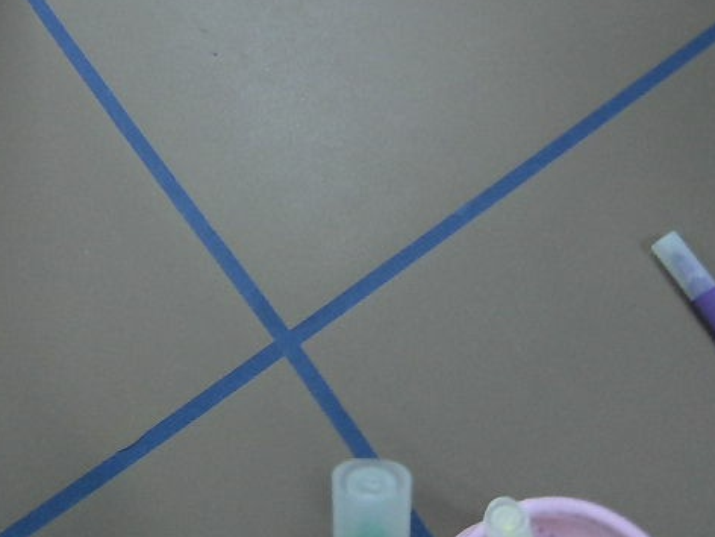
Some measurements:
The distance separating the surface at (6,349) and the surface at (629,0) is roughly 44.3 centimeters.
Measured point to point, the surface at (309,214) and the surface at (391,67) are 11.5 centimeters apart.
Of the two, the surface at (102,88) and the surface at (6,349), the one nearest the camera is the surface at (6,349).
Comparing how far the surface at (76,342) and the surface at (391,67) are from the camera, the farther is the surface at (391,67).
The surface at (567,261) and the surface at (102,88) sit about 30.9 centimeters from each other.
